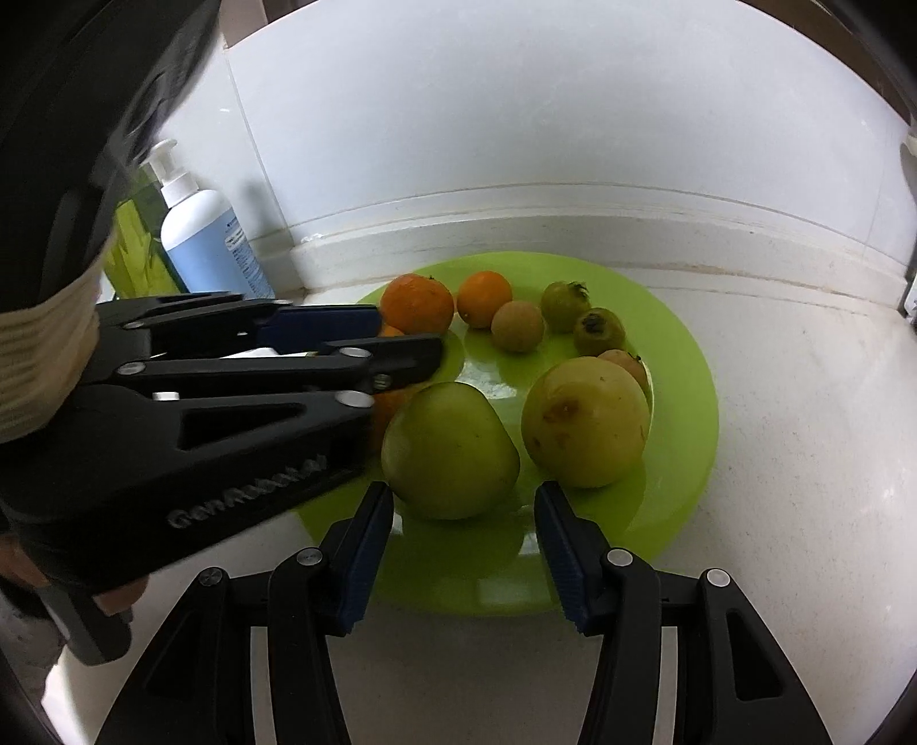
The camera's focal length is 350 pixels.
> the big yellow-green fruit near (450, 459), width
about 1.7 inches
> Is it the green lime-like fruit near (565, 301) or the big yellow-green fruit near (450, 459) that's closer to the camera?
the big yellow-green fruit
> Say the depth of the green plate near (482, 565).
about 4.6 inches
